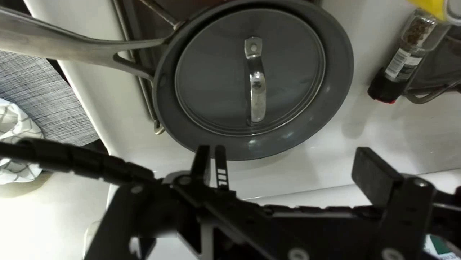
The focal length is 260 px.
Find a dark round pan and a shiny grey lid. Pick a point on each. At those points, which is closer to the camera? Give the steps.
Dark round pan: pixel (261, 145), depth ≈ 34.4 cm
Shiny grey lid: pixel (213, 87), depth ≈ 28.5 cm
Comparison: 28.5 < 34.4
Closer to the camera: shiny grey lid
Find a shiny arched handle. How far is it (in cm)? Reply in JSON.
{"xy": [253, 42], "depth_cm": 24.6}
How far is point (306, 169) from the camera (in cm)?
46.7
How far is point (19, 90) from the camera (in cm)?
50.3
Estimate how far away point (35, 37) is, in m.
0.174
